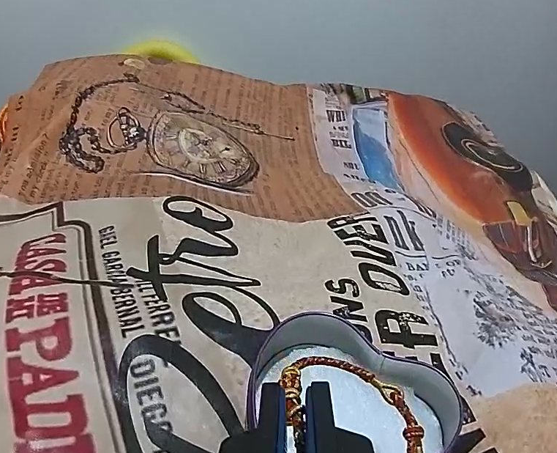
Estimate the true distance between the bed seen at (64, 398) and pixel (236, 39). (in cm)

Somewhere around 121.3 cm.

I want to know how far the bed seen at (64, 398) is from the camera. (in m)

That's 0.186 m.

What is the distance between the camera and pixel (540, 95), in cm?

About 145.4 cm from the camera.

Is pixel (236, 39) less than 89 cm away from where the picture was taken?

no

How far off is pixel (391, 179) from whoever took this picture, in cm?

Around 58.7 cm.

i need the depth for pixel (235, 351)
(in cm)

I'd say 23.0 cm.

